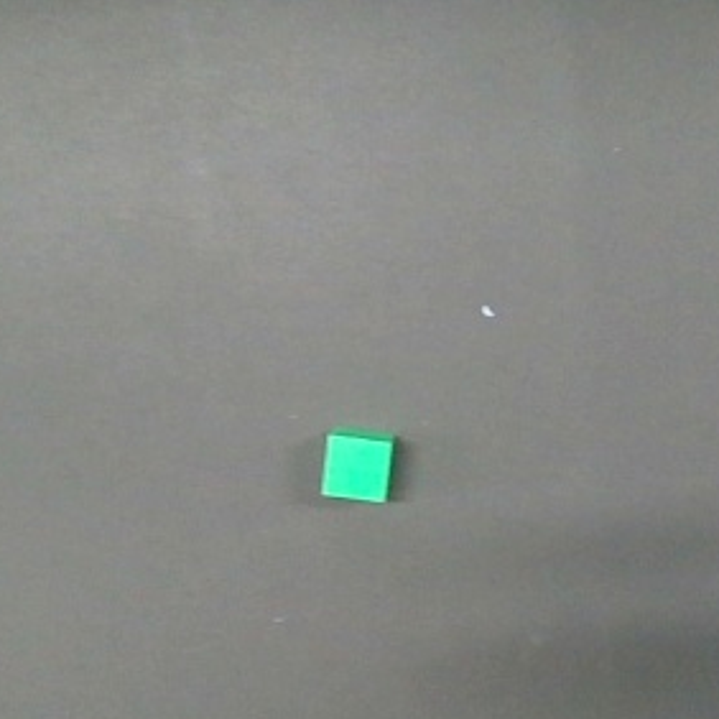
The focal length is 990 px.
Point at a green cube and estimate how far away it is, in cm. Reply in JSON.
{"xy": [360, 455], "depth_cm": 56.8}
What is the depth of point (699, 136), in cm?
55.1
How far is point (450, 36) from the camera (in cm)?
53.9
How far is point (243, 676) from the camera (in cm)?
62.3
